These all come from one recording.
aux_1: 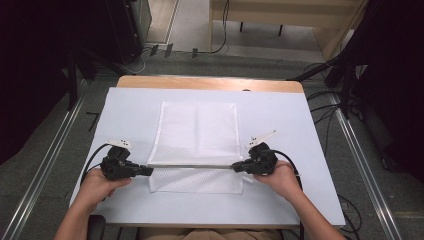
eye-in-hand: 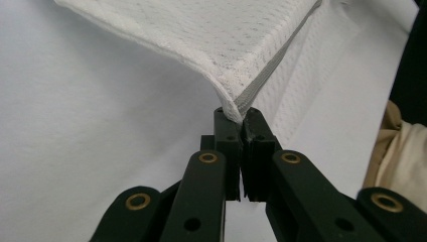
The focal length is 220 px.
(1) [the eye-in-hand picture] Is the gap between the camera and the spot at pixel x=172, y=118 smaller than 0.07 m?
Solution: no
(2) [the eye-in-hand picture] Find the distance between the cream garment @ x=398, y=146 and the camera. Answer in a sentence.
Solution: It's roughly 0.241 m from the lens.
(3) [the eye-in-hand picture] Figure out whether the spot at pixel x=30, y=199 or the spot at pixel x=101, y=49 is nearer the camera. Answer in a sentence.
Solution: The spot at pixel x=30, y=199 is nearer the lens.
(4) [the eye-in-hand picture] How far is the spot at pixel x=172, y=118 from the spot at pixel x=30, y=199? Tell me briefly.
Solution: Just about 0.076 m.
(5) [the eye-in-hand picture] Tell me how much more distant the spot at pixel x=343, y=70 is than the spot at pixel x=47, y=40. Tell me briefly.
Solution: 0.118 m behind.
